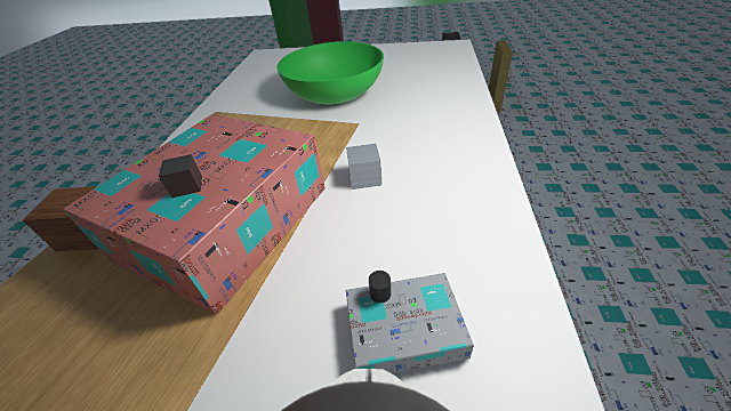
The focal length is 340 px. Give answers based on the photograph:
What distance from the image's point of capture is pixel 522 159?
177.1 cm

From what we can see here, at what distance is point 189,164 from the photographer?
312 mm

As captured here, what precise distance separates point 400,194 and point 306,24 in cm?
223.5

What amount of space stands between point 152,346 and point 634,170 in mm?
2014

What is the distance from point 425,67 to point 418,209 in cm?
42.6

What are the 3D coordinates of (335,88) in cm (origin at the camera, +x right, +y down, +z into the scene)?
(-4.8, -18.7, 54.6)

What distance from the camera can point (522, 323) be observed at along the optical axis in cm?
28.9

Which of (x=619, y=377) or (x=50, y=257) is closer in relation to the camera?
(x=50, y=257)

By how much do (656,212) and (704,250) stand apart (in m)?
0.212

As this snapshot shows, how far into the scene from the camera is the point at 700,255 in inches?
49.74

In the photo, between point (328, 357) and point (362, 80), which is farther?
point (362, 80)

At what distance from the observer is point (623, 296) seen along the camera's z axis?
1167 millimetres

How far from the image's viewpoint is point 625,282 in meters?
1.205

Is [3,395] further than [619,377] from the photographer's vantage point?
No

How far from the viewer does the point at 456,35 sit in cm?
239.3

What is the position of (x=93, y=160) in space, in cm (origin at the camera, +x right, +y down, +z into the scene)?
(-167.1, -27.7, 209.6)

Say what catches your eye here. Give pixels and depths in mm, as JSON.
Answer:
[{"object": "cube", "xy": [181, 176], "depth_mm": 309}, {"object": "bowl", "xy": [331, 67], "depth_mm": 685}, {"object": "box", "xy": [408, 325], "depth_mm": 270}, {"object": "cap", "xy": [379, 285], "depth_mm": 274}]

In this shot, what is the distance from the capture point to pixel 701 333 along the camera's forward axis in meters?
1.055
